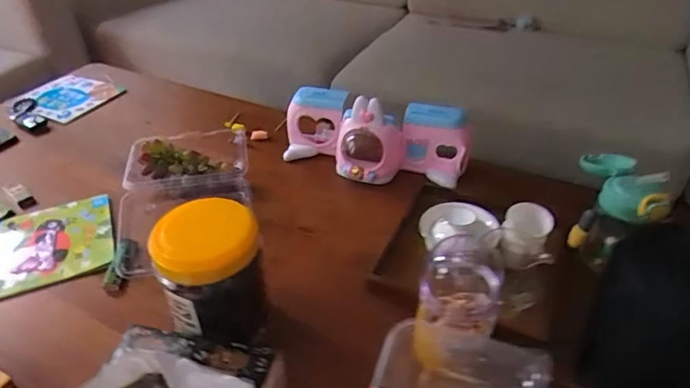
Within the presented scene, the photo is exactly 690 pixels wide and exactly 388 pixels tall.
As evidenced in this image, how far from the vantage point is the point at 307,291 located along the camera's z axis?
565 mm

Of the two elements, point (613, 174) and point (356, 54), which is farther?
point (356, 54)

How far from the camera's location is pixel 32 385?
1.621ft

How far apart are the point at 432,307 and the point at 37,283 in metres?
0.464

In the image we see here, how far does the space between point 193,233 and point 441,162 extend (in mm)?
398

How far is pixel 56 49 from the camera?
4.109ft

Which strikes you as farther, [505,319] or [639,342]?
[505,319]

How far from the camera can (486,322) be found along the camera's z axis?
43.2cm

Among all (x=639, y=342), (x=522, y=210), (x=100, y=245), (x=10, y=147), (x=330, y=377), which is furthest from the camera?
(x=10, y=147)

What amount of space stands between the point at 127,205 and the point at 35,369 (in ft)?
0.735

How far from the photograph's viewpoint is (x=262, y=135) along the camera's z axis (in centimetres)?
81.1

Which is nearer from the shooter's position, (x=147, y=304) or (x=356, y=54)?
(x=147, y=304)

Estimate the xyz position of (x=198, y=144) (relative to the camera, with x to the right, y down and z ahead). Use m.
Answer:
(-0.226, -0.076, 0.763)

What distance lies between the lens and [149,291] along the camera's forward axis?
58.3 cm

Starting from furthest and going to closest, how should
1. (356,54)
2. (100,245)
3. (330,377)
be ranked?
(356,54), (100,245), (330,377)

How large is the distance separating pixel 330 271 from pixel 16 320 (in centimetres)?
35.3

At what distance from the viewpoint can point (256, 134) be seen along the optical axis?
0.810 m

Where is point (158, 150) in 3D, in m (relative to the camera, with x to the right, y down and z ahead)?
(-0.270, -0.063, 0.715)

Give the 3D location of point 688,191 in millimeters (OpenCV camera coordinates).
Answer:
(694, -5, 998)

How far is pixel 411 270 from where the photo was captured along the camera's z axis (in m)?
0.557

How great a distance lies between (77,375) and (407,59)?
861mm

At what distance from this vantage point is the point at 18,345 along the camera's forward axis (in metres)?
0.528

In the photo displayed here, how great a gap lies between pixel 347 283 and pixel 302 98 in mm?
301
